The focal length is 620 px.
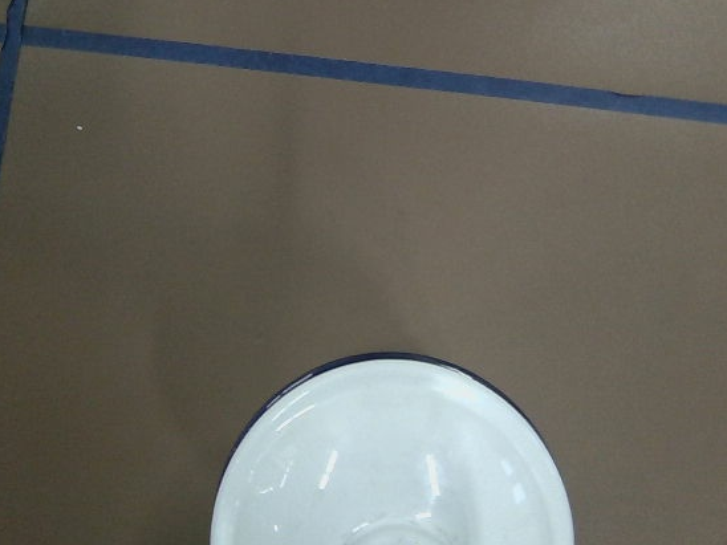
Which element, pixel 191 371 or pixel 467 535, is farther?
pixel 191 371

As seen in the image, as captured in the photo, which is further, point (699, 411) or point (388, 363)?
point (699, 411)

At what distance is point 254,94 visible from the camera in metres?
0.302

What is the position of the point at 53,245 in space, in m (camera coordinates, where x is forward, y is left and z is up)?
(0.298, 0.151, 0.013)

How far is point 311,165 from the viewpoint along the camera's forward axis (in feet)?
0.984

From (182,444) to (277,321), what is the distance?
74 mm

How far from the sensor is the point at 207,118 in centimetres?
30.1

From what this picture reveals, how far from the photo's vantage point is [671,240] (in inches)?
11.71

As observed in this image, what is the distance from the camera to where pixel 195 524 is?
291mm

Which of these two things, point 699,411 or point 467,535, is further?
point 699,411

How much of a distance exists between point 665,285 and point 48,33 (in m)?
0.326

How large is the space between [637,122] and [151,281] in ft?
0.813

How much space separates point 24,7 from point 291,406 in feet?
0.831

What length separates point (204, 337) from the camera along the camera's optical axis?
0.296 m

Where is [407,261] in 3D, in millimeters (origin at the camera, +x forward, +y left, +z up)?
(297, -21, 5)

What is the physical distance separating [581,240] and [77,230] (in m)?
0.244

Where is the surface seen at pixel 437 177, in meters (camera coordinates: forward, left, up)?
(0.299, -0.036, 0.046)

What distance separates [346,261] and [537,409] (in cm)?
11.5

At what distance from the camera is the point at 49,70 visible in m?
0.303

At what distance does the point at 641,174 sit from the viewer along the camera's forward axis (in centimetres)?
29.9

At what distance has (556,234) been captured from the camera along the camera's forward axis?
0.298 metres
